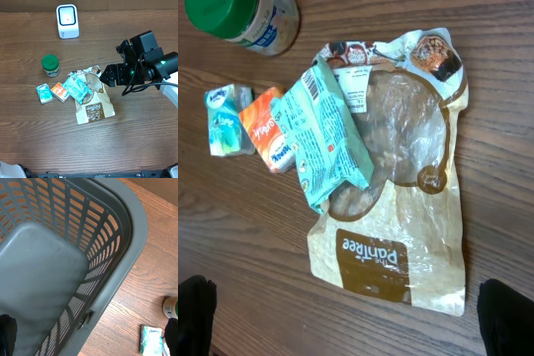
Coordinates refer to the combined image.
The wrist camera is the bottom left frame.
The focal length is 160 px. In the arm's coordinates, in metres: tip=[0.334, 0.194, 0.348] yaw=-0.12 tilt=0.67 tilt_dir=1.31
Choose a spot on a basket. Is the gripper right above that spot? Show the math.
Basket: pixel (29, 277)
Where the gripper would land: (79, 313)
Error right in the picture ≈ -0.116 m
Error up in the picture ≈ 0.071 m
Picture right, in the arm's axes = (cos(yaw), sin(yaw)) = (cos(-0.12), sin(-0.12)) = (0.993, -0.120)
Picture up, in the arm's axes = (-sin(yaw), cos(yaw)) = (0.120, 0.993)
Move = error right × picture right + error up × picture up = -0.116 × (0.993, -0.120) + 0.071 × (0.120, 0.993) = (-0.107, 0.084) m
New position = tip + move = (0.334, 0.194) + (-0.107, 0.084) = (0.227, 0.278) m
Length of the move = √((-0.107)² + 0.084²) = 0.136 m
Lined up (within 0.02 m)? 0.136 ≥ 0.02, so no
